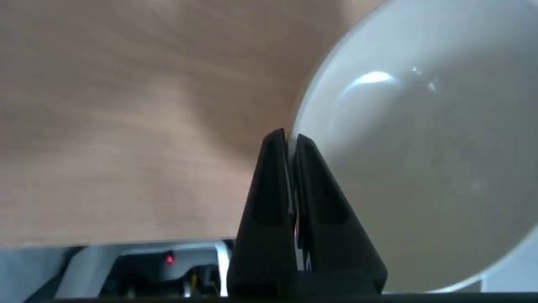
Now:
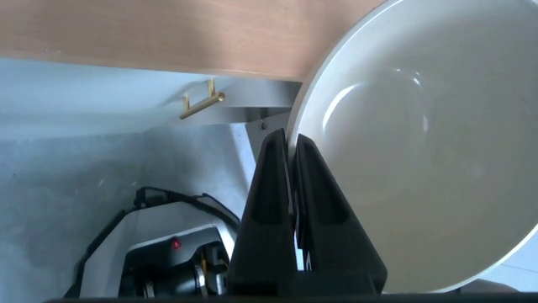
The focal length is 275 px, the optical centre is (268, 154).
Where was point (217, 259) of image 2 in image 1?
[208, 280]
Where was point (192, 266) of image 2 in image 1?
[181, 283]
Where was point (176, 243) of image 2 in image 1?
[170, 258]
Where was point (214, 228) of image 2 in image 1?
[213, 249]
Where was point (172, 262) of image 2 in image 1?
[162, 276]
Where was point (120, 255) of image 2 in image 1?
[111, 260]
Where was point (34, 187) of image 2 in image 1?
hidden
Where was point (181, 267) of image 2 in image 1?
[170, 282]
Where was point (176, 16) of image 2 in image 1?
[223, 165]
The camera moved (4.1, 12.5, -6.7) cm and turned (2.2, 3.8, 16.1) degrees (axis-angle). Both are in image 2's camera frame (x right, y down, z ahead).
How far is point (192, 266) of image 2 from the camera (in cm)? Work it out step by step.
Same point in image 1: (181, 283)
Lens distortion: small
Corrected for the turn = (181, 283) rotated by (-2.2, -3.8, -16.1) degrees = (201, 321)
Parallax in y = 321 - 266 = 55 px
Pixels from centre = 321 - 154 = 167 px
Depth = (focal length * move down - pixels from centre * move ahead) / parallax = (275 * 12.5 - 167 * (-6.7)) / 55 = (3437.5 - (-1118.9)) / 55 = 4556.4 / 55 = 82.8 cm
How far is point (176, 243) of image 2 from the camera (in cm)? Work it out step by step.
Same point in image 1: (170, 258)
Lens distortion: small
Corrected for the turn = (170, 258) rotated by (-2.2, -3.8, -16.1) degrees = (183, 299)
Parallax in y = 299 - 243 = 56 px
Pixels from centre = 299 - 154 = 145 px
Depth = (focal length * move down - pixels from centre * move ahead) / parallax = (275 * 12.5 - 145 * (-6.7)) / 56 = (3437.5 - (-971.5)) / 56 = 4409 / 56 = 78.7 cm
